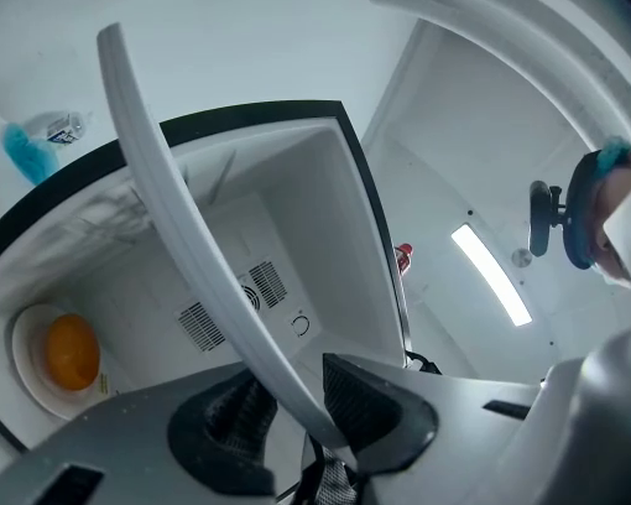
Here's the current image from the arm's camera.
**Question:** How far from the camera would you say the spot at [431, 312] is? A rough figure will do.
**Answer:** 266 cm

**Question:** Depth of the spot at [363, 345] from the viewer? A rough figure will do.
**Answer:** 33 cm

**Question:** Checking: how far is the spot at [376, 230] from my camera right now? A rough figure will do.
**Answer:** 21 cm

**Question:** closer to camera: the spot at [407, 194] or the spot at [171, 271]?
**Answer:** the spot at [171, 271]

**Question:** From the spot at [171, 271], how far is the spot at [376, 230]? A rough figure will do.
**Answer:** 30 cm

